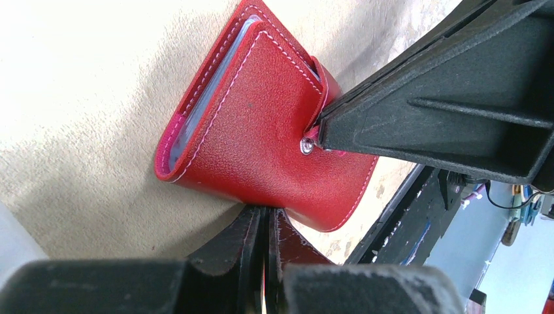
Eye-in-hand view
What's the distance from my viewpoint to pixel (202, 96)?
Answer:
0.111 m
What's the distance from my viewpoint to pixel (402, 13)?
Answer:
0.204 m
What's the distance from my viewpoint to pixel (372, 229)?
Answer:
0.260 m
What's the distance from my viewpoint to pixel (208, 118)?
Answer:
0.097 m
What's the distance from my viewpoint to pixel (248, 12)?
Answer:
0.117 m
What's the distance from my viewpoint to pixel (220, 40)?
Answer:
0.113 m
